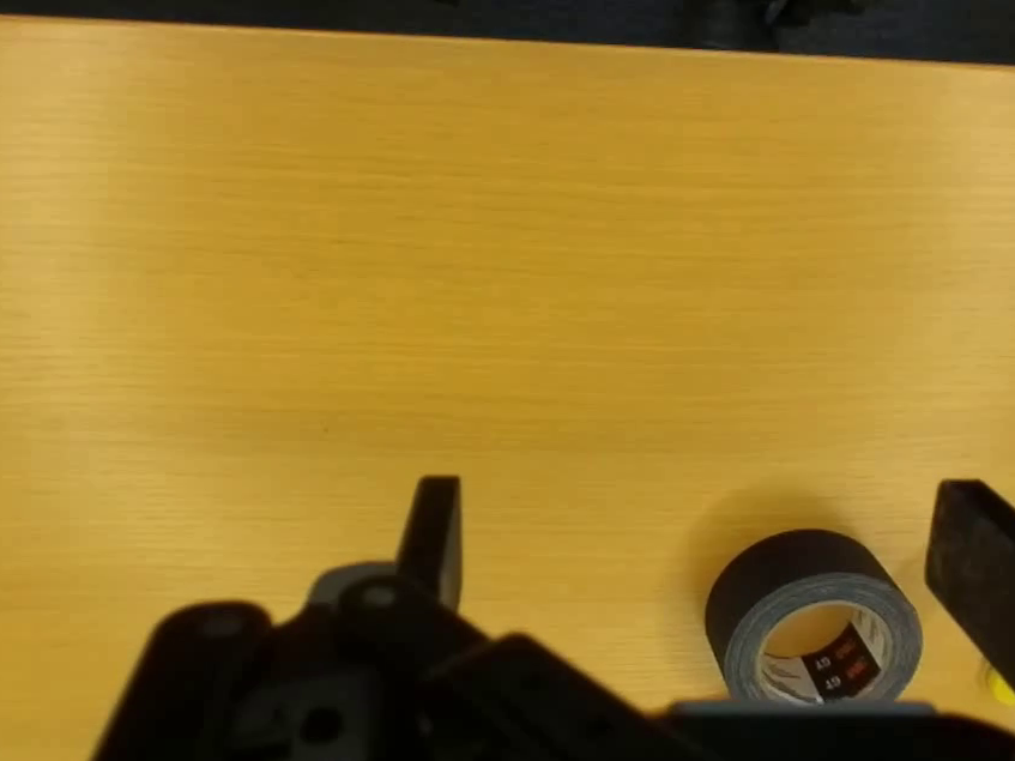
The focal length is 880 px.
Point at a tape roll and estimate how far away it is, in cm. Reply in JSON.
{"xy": [809, 571], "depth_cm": 51.0}
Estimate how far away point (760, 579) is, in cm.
52.6
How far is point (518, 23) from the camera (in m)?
1.291
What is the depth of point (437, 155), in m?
0.451
